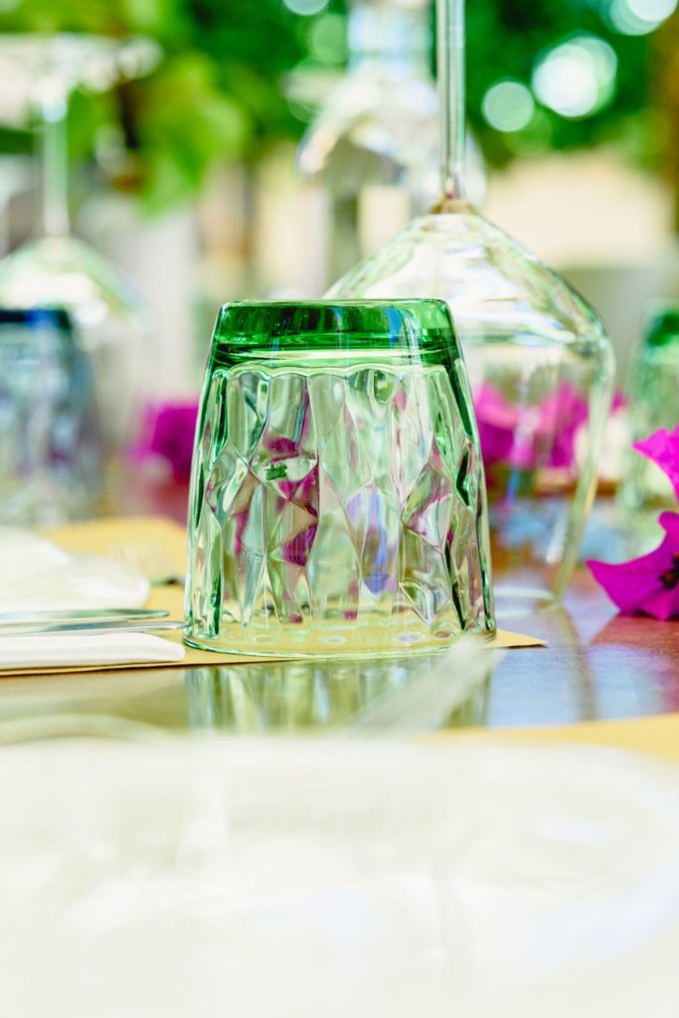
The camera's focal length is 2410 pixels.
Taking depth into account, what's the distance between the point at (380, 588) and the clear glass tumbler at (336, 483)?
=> about 3.0 centimetres
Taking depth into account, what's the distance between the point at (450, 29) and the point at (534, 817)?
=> about 31.4 centimetres
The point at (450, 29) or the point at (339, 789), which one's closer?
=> the point at (339, 789)
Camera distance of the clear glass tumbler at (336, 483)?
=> about 64.6 centimetres
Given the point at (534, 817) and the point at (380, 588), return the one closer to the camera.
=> the point at (534, 817)
